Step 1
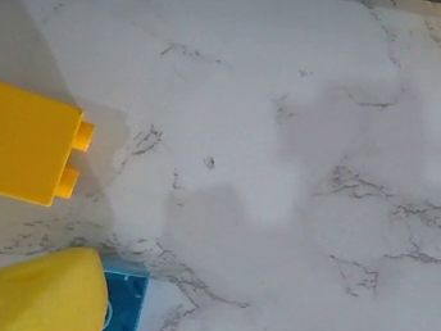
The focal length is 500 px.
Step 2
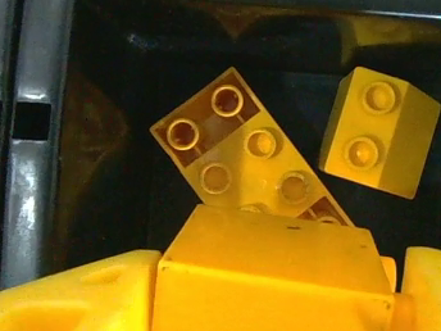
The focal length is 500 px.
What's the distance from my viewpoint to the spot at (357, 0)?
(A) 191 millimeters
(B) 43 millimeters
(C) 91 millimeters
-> (C) 91 millimeters
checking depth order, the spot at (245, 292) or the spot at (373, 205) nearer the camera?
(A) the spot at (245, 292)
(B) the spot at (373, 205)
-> (A) the spot at (245, 292)
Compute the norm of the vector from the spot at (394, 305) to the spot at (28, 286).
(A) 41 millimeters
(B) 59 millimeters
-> (B) 59 millimeters
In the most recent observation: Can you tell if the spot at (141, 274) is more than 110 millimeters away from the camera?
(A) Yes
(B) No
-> (B) No
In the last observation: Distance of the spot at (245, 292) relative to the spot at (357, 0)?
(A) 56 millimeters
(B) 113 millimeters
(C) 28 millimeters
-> (A) 56 millimeters
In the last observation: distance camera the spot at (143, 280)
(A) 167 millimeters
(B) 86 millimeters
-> (B) 86 millimeters
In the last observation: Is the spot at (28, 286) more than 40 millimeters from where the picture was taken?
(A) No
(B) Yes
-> (B) Yes
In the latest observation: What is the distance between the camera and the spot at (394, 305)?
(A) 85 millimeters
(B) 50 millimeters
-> (A) 85 millimeters
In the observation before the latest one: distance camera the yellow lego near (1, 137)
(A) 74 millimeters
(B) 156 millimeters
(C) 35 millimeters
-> (B) 156 millimeters
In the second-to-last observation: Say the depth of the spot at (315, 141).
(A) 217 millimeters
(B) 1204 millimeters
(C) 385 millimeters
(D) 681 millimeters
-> (A) 217 millimeters
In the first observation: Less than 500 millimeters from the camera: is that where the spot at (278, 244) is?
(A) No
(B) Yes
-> (B) Yes
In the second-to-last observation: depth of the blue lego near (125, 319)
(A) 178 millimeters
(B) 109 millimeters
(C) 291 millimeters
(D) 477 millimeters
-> (A) 178 millimeters
